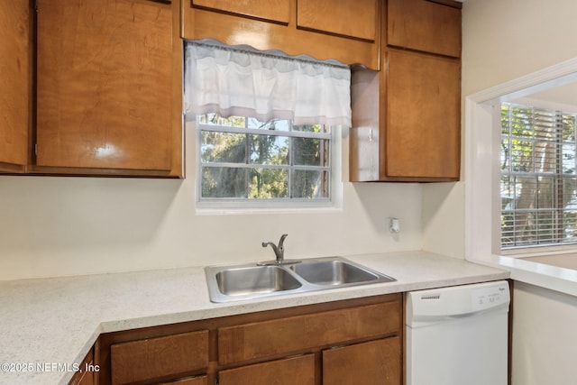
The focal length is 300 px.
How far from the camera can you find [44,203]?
1479mm

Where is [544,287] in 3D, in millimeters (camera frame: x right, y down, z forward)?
(1260, 465, 1465)

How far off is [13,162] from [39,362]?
29.0 inches

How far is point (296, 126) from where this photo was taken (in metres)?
2.04

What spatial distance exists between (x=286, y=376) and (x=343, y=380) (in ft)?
0.92

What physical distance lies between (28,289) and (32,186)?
1.63 feet

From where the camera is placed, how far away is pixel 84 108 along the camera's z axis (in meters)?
1.26

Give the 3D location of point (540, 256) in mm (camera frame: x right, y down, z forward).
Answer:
(2269, 576, 2684)

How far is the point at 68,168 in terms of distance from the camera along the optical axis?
4.09ft

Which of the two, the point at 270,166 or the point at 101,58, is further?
the point at 270,166

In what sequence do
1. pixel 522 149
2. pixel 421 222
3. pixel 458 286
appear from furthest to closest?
pixel 522 149
pixel 421 222
pixel 458 286

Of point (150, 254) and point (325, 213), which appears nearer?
point (150, 254)

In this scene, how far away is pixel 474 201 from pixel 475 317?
2.28 feet

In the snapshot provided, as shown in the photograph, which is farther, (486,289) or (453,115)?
(453,115)

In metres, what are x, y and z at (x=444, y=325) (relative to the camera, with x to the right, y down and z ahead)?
(0.77, 0.66, 1.46)

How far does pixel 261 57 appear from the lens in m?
1.75

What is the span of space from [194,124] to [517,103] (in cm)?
272

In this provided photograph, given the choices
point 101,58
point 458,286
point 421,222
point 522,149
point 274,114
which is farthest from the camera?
point 522,149

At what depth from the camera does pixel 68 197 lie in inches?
59.4

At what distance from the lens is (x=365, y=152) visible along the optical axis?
6.14 feet

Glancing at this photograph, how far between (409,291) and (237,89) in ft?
4.61

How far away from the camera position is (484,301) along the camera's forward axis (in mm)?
1510

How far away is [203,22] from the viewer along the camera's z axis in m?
1.43
